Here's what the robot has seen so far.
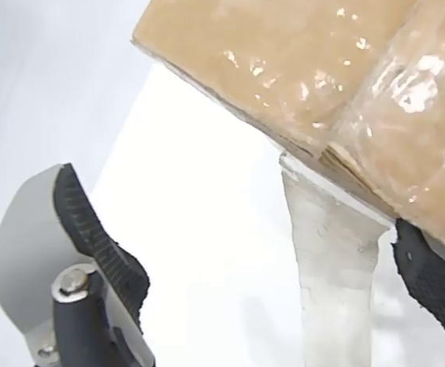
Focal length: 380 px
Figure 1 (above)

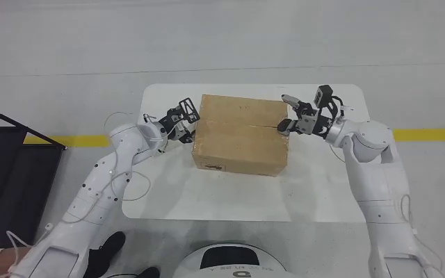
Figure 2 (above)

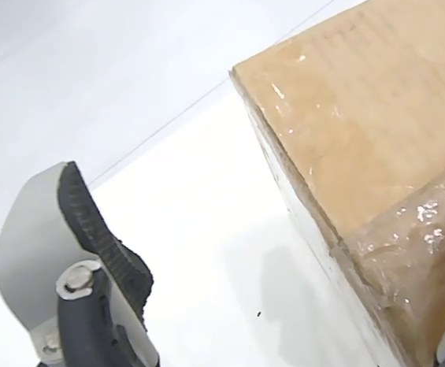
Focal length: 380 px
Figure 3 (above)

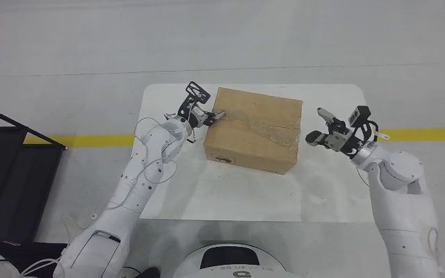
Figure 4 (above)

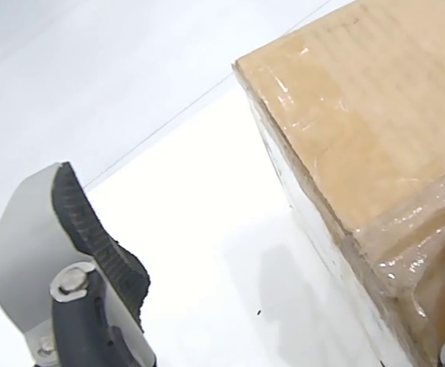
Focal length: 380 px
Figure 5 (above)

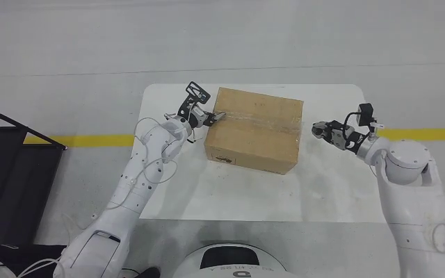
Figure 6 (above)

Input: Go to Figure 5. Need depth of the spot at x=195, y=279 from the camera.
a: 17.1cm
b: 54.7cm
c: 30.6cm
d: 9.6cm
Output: c
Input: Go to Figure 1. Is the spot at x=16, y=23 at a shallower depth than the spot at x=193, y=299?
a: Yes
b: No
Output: b
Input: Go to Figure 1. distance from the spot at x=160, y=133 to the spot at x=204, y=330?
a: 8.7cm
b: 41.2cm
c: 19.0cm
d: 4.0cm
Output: c
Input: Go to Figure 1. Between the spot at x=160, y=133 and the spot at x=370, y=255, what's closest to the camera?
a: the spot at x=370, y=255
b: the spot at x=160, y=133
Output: a
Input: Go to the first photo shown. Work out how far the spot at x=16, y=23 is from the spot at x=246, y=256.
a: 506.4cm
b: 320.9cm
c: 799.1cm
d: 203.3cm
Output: d
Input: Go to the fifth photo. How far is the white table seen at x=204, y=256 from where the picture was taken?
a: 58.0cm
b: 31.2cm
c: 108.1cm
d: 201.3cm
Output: b
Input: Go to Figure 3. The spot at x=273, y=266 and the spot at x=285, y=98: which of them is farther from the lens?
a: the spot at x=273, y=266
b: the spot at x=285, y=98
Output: a
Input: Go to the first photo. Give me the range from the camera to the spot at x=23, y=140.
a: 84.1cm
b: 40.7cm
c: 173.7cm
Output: c
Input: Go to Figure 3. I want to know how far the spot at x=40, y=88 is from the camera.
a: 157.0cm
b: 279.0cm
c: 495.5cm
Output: a
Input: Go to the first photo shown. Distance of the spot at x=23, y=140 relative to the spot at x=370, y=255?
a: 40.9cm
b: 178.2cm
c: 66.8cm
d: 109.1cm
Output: b
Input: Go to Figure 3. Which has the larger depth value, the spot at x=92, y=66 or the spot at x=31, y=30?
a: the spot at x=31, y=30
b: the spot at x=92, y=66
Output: a
